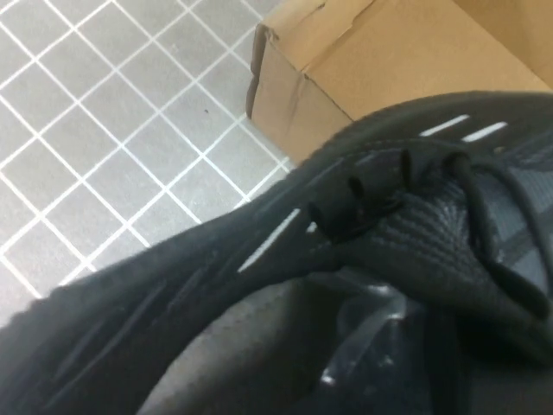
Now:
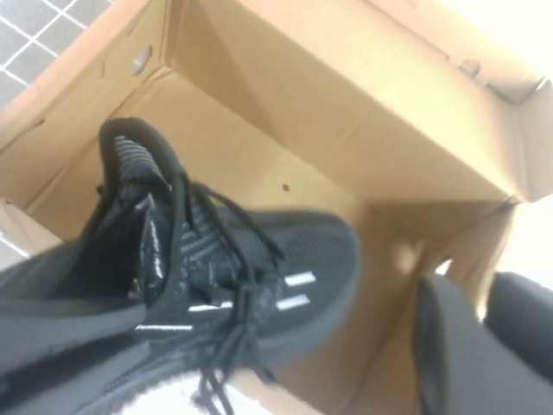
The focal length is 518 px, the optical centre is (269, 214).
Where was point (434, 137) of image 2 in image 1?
out of view
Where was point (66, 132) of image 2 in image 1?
[330, 21]
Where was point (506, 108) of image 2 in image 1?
out of view
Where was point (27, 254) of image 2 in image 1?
[261, 143]
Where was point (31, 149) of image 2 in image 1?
[307, 30]
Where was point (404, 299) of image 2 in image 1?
out of view
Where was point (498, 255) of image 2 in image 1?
out of view
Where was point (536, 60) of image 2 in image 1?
out of view
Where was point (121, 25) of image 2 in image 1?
out of view
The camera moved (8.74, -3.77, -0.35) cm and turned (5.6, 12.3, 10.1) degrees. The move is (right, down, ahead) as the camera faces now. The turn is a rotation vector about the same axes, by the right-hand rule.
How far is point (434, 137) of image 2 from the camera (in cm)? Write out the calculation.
In image 1: out of view, so can't triangulate
Estimated depth ≈ 37.7 cm
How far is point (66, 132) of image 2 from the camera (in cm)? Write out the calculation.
In image 1: (330, 21)
Lens distortion: small
With the camera's turn undone = (330, 21) rotated by (-5.6, -12.3, -10.1) degrees = (189, 78)
Parallax in x = 189 - 66 = 123 px
Pixels from centre = 189 - 269 = -80 px
Depth = (focal length × move right - pixels from centre × move ahead) / parallax = (518 × 8.74 - (-80) × (-0.35)) / 123 = (4527.32 - 28) / 123 = 4499.32 / 123 = 36.6 cm
